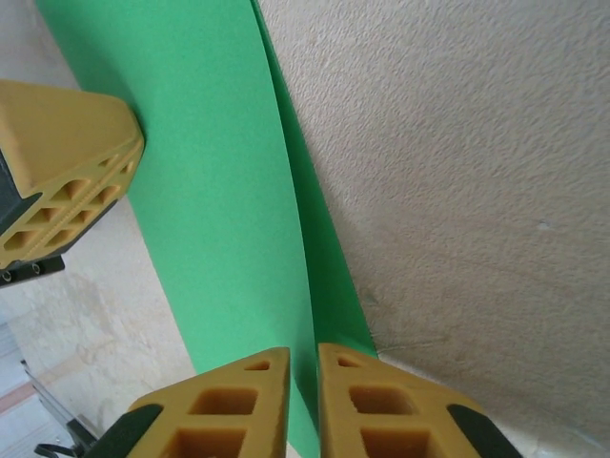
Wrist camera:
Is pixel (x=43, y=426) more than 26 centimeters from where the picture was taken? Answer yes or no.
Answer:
Yes
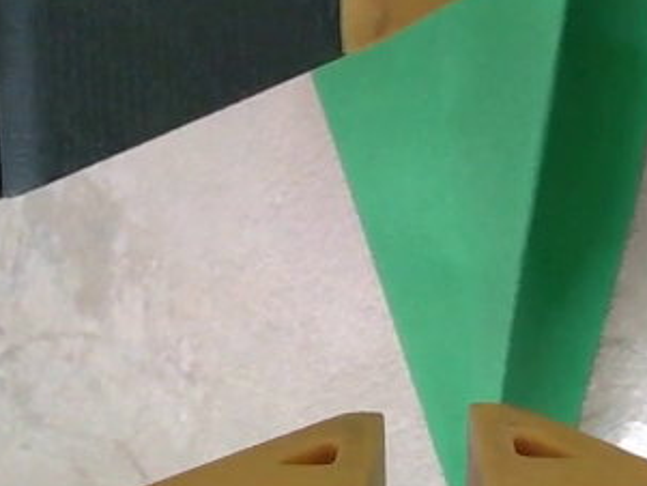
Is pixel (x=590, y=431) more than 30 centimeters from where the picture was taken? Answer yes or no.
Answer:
No
